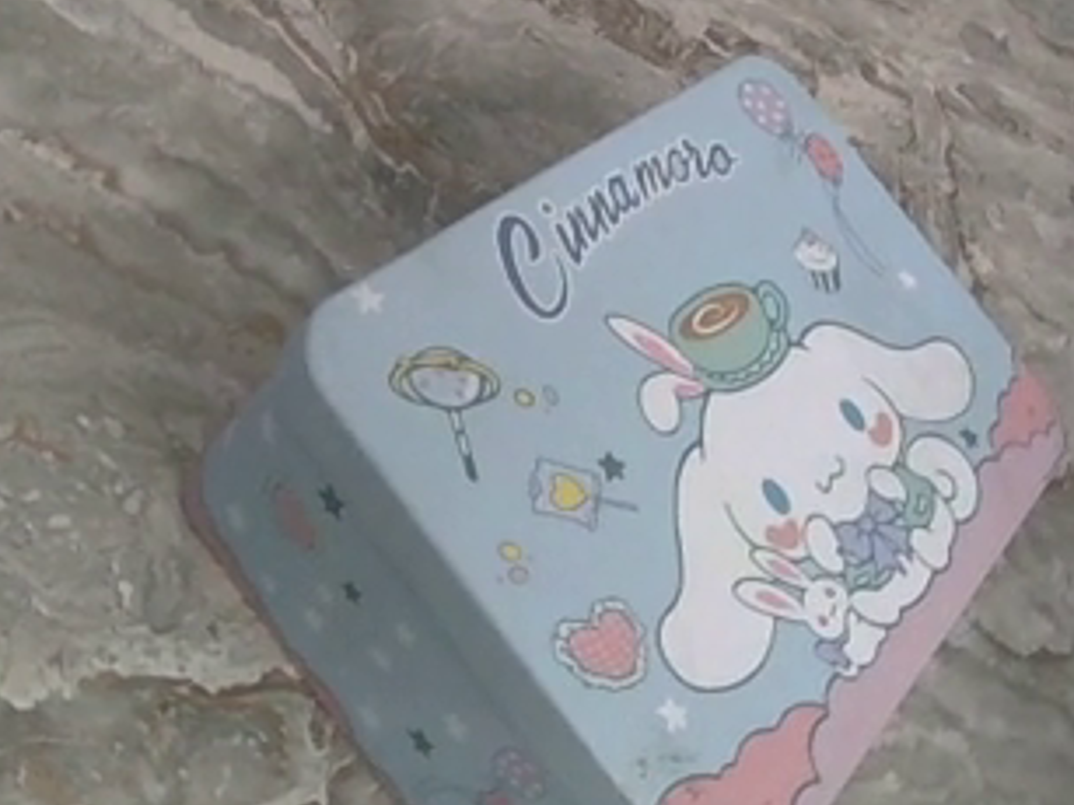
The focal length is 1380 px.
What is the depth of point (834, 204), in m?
0.341
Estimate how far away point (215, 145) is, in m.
0.347
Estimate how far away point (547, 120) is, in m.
0.416
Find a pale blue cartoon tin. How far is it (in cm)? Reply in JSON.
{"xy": [617, 498], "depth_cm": 25.9}
